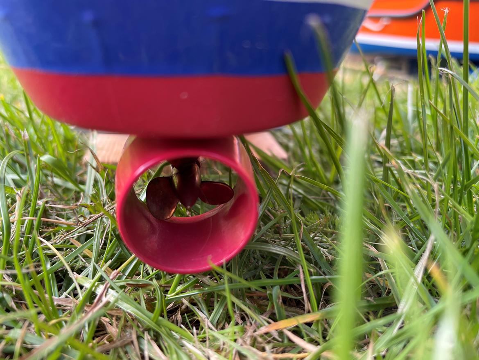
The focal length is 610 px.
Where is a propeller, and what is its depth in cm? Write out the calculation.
Position in the image: (184, 190)
Endpoints: (146, 196), (230, 186)
Size in pixels = sqrt((230 - 146)^2 + (196 - 186)^2) = 85 px
Real size ≈ 3.3 cm
Depth = focal length * real size / size in pixels = 610 * 3.3 / 85 = 23.7 cm
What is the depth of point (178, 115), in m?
0.189
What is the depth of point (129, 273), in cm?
23.0
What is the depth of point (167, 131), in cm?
19.2
